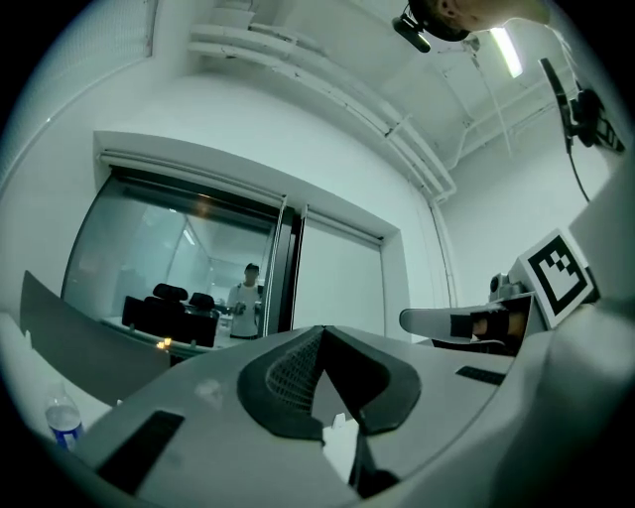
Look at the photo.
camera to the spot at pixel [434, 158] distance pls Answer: 1.371 meters.
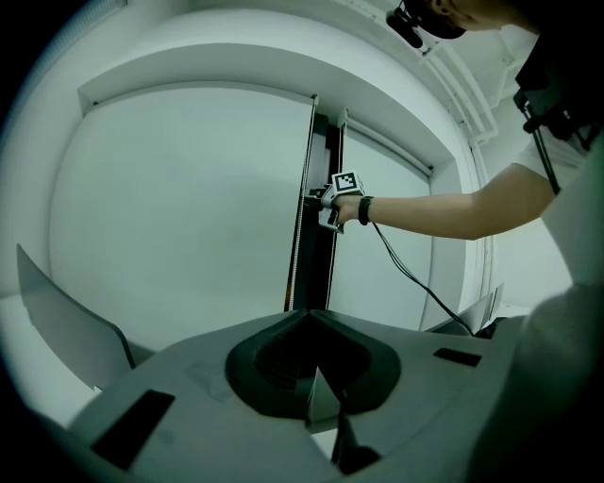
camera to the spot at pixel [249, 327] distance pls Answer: 0.074 meters.
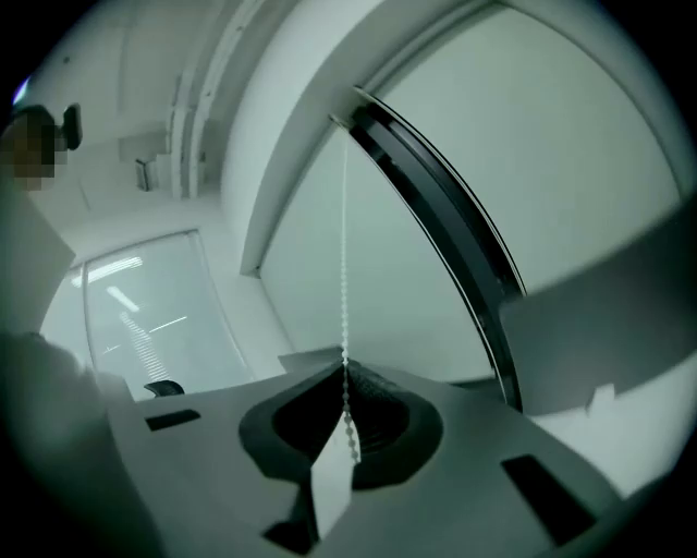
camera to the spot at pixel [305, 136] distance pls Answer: 0.534 meters.
